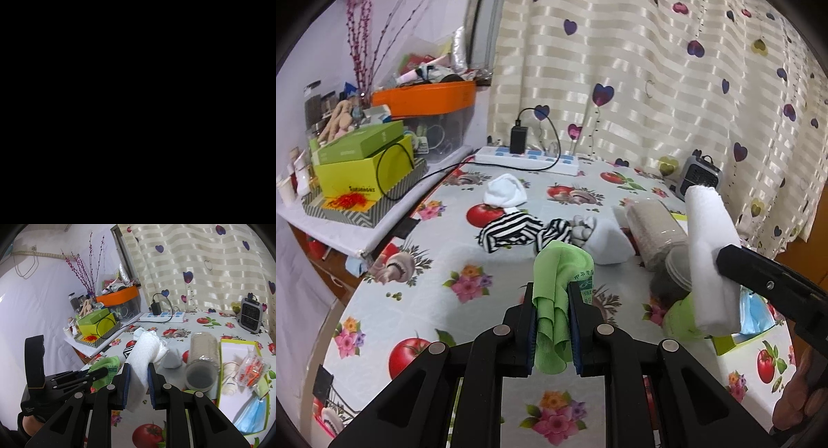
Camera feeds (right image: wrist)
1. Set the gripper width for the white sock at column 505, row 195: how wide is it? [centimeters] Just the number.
6.7
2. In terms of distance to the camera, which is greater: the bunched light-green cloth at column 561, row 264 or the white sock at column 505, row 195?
white sock
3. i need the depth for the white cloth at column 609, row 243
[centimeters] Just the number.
26.8
